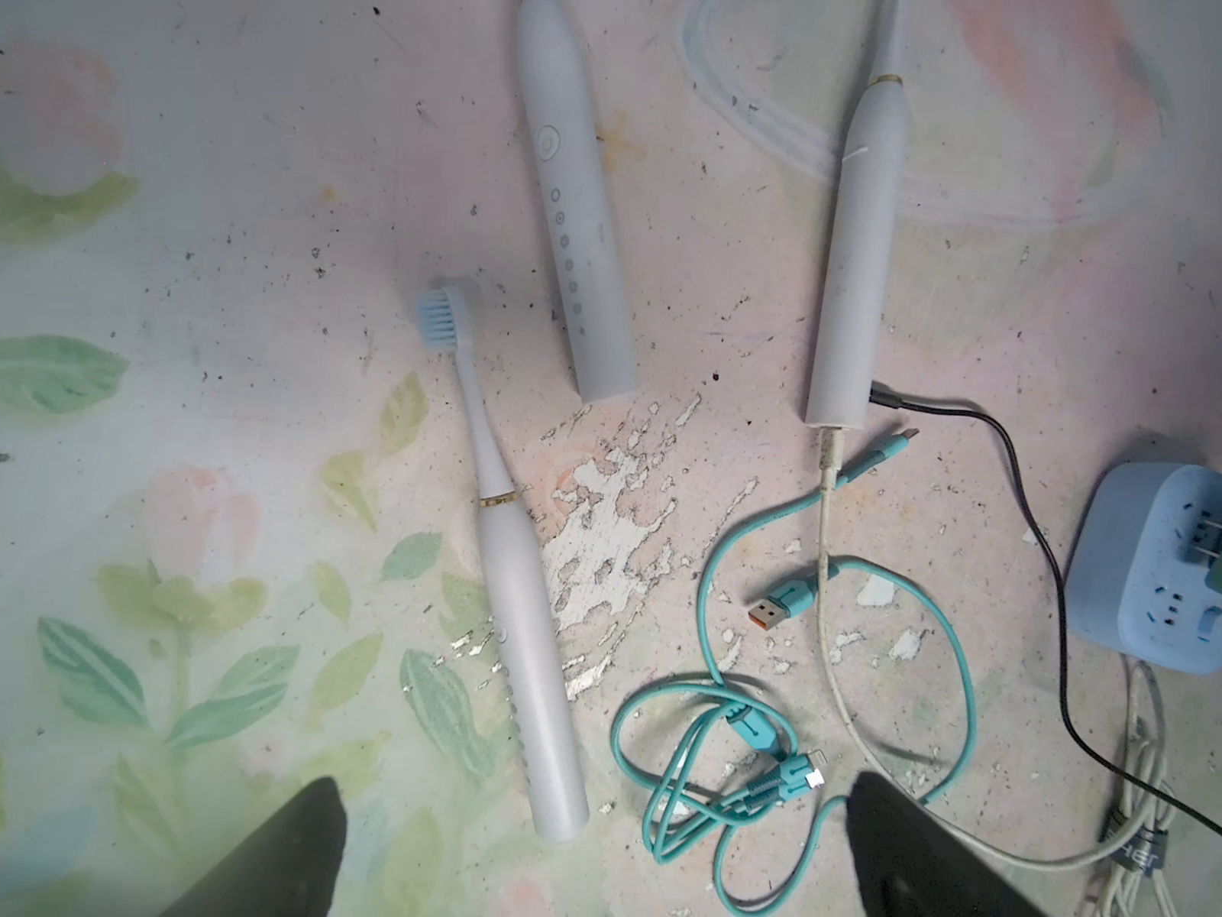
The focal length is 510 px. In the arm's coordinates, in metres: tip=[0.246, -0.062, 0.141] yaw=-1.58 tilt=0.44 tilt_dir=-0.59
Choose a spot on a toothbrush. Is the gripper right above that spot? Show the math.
Toothbrush: at (520, 635)
Spot straight below the gripper: (525, 600)
Gap right in the picture ≈ -0.002 m
Gap up in the picture ≈ -0.013 m
Picture right, in the arm's axes = (cos(yaw), sin(yaw)) = (cos(-1.58), sin(-1.58)) = (-0.009, -1.000)
Picture up, in the arm's axes = (-sin(yaw), cos(yaw)) = (1.000, -0.009)
Move = gap right * picture right + gap up * picture up = -0.002 * (-0.009, -1.000) + (-0.013) * (1.000, -0.009) = (-0.013, 0.002) m
New position = tip + move = (0.246, -0.062) + (-0.013, 0.002) = (0.233, -0.060) m
Length of the move = sqrt((-0.013)^2 + 0.002^2) = 0.013 m
Lined up (within 0.02 m)? 0.013 < 0.02, so yes
